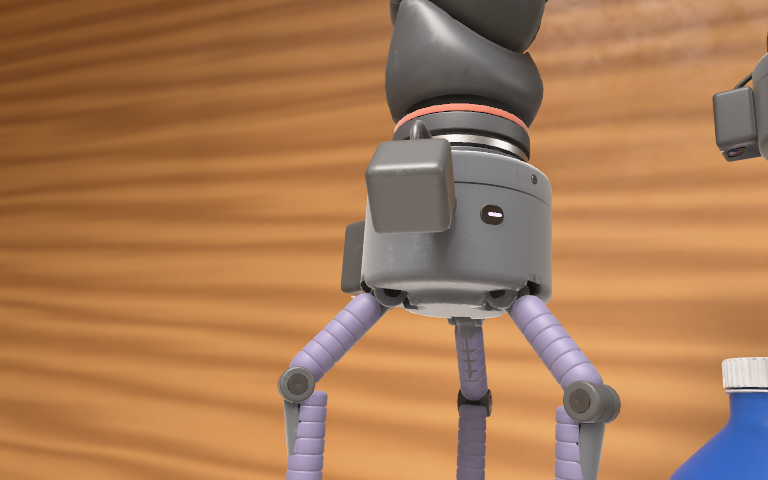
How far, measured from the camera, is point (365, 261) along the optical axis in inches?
10.51

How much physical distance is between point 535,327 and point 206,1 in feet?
3.316

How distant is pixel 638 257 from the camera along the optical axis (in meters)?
0.680

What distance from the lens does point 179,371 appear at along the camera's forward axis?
88.4cm

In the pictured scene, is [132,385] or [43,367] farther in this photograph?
[43,367]

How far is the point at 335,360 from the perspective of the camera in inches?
10.01

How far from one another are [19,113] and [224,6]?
0.476 meters

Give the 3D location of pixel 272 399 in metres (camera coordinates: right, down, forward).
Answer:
(-0.144, 0.206, 0.813)

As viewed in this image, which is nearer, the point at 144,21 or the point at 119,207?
the point at 119,207

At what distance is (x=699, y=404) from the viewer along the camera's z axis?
2.035 feet

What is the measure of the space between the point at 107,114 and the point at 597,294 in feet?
2.847

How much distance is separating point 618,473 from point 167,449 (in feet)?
1.896

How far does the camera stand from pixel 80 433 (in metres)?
0.925

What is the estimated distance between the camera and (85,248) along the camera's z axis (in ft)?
3.367

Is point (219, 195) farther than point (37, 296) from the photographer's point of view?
No

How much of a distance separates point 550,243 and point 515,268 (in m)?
0.031

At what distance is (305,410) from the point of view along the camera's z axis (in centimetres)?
24.4

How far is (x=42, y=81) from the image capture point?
119.6 centimetres

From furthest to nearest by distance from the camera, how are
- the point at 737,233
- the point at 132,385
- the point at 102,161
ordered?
the point at 102,161 > the point at 132,385 > the point at 737,233

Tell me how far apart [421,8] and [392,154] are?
0.390 ft

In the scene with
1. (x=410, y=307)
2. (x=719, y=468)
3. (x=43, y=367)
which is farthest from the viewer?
(x=43, y=367)

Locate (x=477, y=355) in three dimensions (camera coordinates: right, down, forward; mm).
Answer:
(46, 56, 307)

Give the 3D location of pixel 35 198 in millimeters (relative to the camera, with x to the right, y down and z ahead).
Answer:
(-615, -73, 1111)
